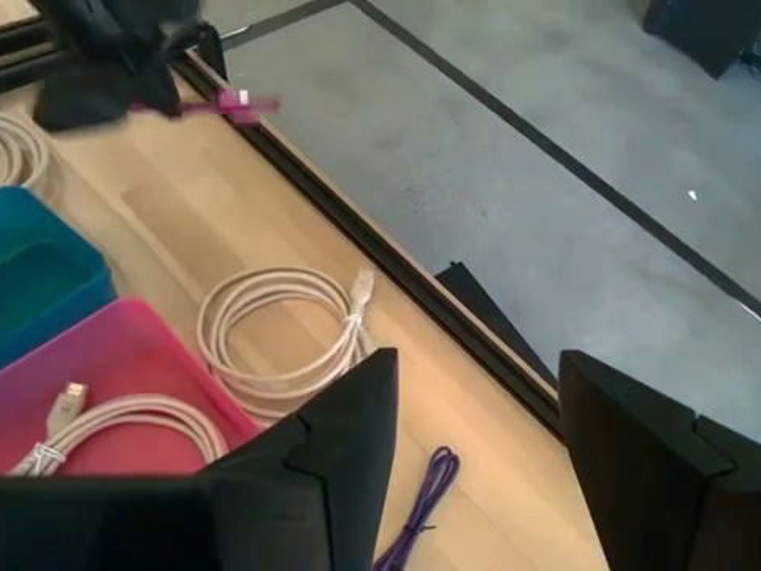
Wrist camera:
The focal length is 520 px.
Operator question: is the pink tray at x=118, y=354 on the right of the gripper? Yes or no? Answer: no
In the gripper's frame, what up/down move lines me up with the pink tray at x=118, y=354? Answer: 0.154 m down
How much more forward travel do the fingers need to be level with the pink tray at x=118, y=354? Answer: 0.289 m
